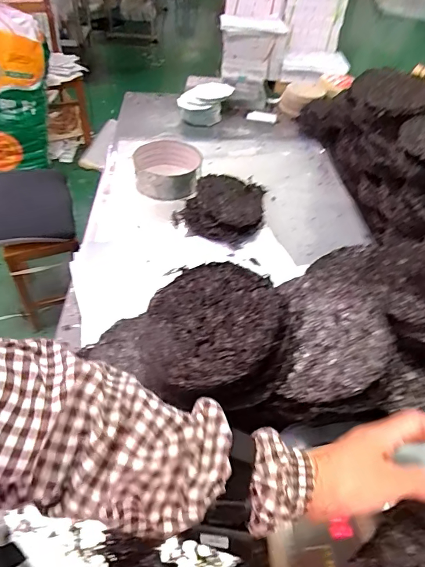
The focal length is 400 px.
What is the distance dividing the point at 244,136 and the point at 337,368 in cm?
114.0

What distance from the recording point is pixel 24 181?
1464 millimetres

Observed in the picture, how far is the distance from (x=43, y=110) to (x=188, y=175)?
1.274m

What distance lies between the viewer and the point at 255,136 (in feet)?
4.884

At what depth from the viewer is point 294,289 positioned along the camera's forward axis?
62.7 cm

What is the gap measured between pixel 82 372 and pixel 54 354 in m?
0.040

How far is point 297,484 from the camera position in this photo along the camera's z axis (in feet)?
1.058

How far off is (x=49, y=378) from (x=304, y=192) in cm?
107.4

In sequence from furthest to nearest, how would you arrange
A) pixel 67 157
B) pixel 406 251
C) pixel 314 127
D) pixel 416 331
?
pixel 67 157 > pixel 314 127 > pixel 406 251 > pixel 416 331

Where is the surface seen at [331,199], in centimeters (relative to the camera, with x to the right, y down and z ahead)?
(35.4, -25.3, 121.1)

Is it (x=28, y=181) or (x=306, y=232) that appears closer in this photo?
(x=306, y=232)

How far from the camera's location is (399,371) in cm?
60.6

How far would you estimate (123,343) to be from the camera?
2.107ft

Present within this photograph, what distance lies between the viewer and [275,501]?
12.12 inches

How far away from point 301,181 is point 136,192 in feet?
1.676

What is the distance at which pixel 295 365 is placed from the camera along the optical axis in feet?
1.861

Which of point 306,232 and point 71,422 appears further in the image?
point 306,232

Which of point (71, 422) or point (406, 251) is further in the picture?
point (406, 251)

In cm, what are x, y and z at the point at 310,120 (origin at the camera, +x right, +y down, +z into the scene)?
(35.7, -59.9, 147.0)

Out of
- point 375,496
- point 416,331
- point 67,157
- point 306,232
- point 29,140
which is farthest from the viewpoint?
point 67,157

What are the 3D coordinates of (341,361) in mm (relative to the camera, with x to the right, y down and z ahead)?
(172, 103, 551)

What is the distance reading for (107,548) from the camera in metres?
0.593

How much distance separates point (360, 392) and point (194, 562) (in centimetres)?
35.0
